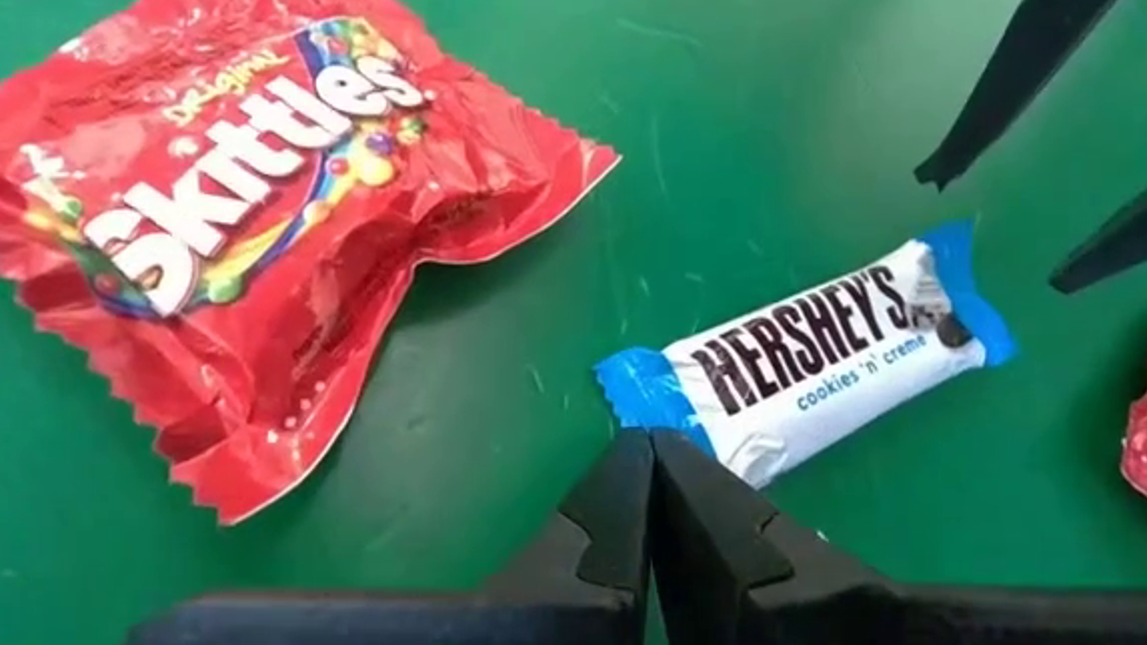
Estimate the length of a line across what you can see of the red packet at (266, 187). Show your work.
True span ≈ 5.9 cm
Opposite edges: (100, 23), (394, 315)
Span in pixels = √((394 − 100)² + (315 − 23)²) = 414 px
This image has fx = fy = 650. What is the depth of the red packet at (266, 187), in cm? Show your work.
Depth = focal length × true span / span in pixels = 650 × 5.9 / 414 = 9.3 cm
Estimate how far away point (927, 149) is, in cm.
15.6
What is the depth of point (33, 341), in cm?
8.0
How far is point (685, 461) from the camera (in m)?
0.091
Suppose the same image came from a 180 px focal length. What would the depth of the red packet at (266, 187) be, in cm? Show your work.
Depth = focal length × true span / span in pixels = 180 × 5.9 / 414 = 2.6 cm
